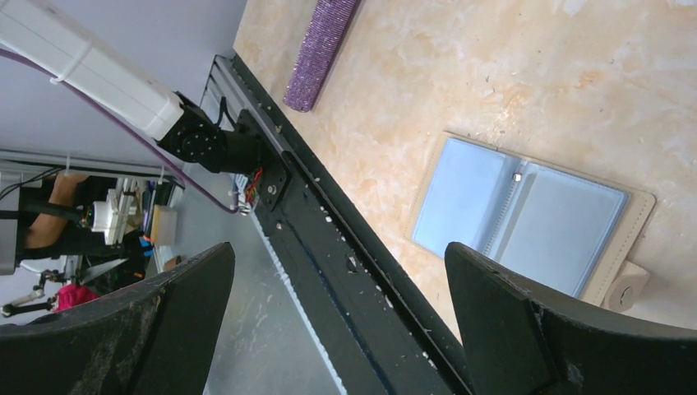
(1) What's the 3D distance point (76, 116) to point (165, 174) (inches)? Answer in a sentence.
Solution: The Euclidean distance from point (76, 116) to point (165, 174) measures 8.1 in.
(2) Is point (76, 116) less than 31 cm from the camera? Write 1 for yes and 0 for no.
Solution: 0
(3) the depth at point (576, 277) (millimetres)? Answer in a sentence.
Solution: In this image, the depth of point (576, 277) is roughly 225 mm.
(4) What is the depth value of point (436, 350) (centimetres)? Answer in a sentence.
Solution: Point (436, 350) appears at a camera distance of 31.3 cm.
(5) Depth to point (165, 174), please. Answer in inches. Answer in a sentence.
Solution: The estimated depth of point (165, 174) from the camera is 32.3 in.
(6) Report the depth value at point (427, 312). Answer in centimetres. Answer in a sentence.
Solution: Measured from the camera, point (427, 312) is 32.1 cm away.
